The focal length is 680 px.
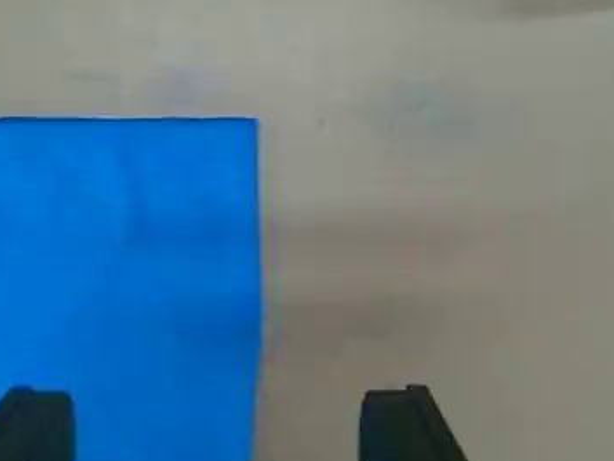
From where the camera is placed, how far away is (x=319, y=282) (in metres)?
0.604

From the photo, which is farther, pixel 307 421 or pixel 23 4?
pixel 307 421

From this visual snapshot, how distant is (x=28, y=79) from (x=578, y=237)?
0.502 metres

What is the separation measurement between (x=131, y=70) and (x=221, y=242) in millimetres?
167

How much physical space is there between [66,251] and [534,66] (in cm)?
43.7

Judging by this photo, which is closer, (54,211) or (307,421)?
(54,211)

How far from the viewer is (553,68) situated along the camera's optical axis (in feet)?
1.935

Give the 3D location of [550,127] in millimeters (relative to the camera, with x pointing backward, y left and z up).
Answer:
(-598, -212, 91)

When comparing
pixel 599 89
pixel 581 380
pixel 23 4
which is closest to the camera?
pixel 23 4

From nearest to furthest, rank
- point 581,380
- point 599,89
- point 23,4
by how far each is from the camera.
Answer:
point 23,4, point 599,89, point 581,380

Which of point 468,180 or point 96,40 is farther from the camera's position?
point 468,180

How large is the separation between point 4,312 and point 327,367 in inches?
11.44

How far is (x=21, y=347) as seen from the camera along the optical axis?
58.5 cm

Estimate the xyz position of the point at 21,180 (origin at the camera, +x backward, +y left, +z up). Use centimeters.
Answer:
(-56.2, 24.6, 4.3)

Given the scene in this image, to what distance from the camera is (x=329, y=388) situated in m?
0.620

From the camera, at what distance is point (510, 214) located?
608mm

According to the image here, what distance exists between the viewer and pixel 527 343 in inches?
24.75

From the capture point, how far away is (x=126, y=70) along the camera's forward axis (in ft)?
1.839

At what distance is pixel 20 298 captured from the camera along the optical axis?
57.8 cm

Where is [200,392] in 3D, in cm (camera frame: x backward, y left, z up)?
(-60.5, 9.5, -14.4)

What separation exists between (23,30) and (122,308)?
25.4cm

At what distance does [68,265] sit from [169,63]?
0.196m

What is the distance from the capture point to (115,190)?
569mm
